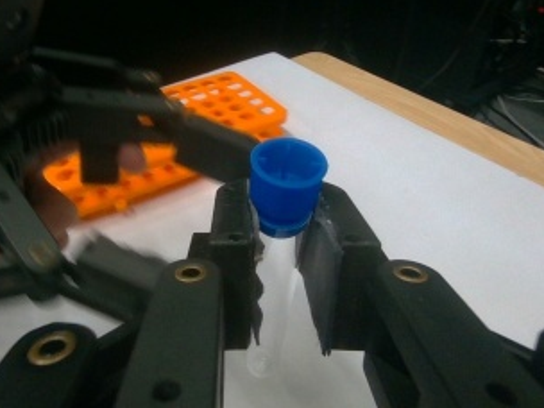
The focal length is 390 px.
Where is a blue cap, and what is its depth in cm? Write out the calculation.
Position in the image: (289, 161)
Edge pixels: (284, 237), (290, 139)
Apparent size = √((290 - 284)² + (237 - 139)²) = 98 px
Physical size ≈ 2.0 cm
Depth = focal length × physical size / apparent size = 390 × 2.0 / 98 = 8.0 cm
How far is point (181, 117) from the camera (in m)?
0.16
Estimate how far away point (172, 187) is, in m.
0.39
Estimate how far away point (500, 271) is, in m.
0.30
